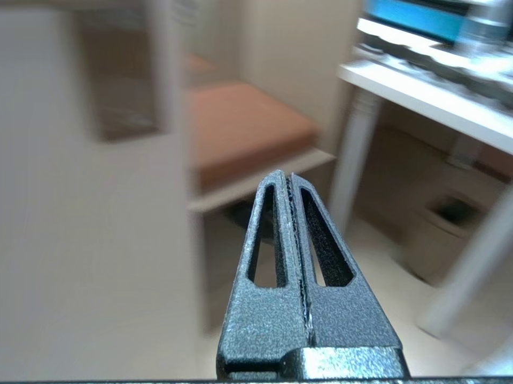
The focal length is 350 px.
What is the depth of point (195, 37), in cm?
114.9
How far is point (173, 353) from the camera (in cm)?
69.1
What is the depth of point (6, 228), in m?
0.364
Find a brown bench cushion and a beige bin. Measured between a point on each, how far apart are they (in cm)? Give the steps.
Brown bench cushion: pixel (252, 131), depth ~ 105.5 cm
Beige bin: pixel (444, 224), depth ~ 113.8 cm
Difference in the image plane ~ 70.3 cm
Depth difference = 113.8 - 105.5 = 8.3 cm
Straight-line distance = sqrt(difference in the image plane**2 + depth difference**2) = sqrt(70.3**2 + 8.3**2) = 70.8 cm
